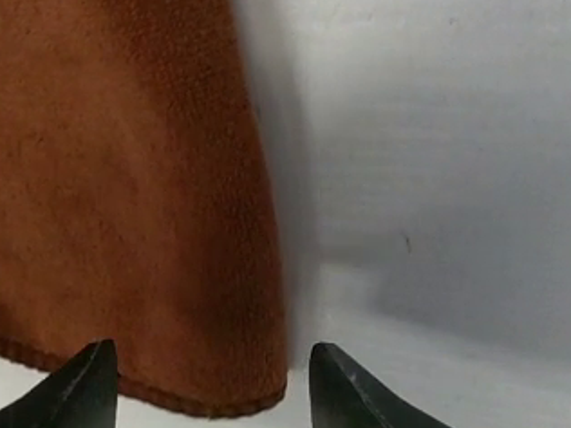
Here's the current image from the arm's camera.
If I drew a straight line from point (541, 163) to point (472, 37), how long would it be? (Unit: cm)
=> ~2.6 cm
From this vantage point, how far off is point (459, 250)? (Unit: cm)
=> ~14.7 cm
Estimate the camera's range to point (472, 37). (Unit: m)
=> ~0.130 m
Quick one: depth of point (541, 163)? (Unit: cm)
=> ~13.4 cm
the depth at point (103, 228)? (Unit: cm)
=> ~16.2 cm
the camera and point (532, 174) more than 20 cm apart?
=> nope
